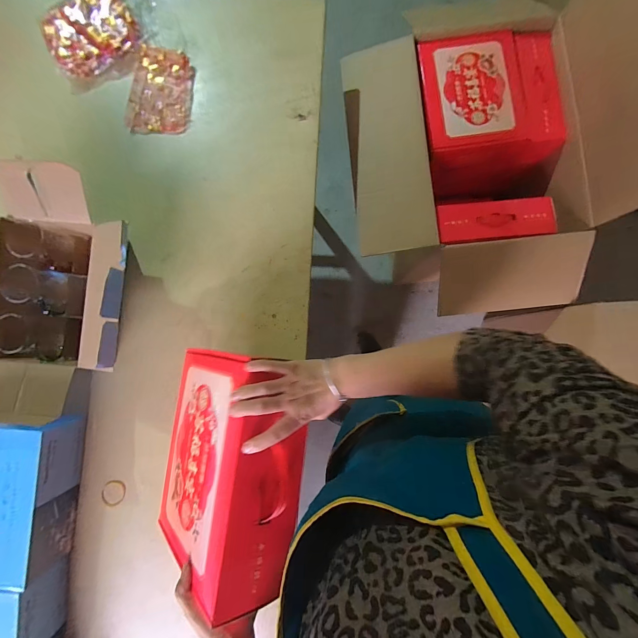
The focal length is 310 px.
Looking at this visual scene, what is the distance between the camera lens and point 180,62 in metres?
0.75

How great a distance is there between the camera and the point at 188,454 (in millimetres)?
517

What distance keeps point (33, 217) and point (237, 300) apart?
17.33 inches

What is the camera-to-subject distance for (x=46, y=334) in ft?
2.15

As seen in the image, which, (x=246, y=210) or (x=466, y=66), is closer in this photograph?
(x=246, y=210)

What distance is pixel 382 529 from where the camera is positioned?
24.2 cm

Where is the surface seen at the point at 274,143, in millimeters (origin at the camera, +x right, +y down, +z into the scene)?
(-109, -429, 749)

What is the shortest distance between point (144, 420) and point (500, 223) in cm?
105.6

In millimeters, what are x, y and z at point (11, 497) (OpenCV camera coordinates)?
(-584, 340, 583)

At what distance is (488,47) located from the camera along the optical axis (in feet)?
2.94

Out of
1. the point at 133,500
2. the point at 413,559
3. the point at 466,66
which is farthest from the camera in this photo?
the point at 466,66

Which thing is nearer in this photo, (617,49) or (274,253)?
(274,253)

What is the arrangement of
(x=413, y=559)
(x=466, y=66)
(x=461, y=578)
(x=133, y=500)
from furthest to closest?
1. (x=466, y=66)
2. (x=133, y=500)
3. (x=413, y=559)
4. (x=461, y=578)

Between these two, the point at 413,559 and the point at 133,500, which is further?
the point at 133,500

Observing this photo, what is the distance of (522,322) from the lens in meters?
1.04

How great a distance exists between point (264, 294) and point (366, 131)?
58.1 centimetres

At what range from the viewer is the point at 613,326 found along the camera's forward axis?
2.675 feet

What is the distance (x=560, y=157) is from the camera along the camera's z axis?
3.053ft

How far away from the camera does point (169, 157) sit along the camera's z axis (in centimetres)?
75.4

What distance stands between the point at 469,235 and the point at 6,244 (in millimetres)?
1102

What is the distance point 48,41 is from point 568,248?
57.04 inches

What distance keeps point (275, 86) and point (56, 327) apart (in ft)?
2.51

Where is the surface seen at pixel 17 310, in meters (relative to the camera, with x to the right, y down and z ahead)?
(-0.630, -0.017, 0.640)
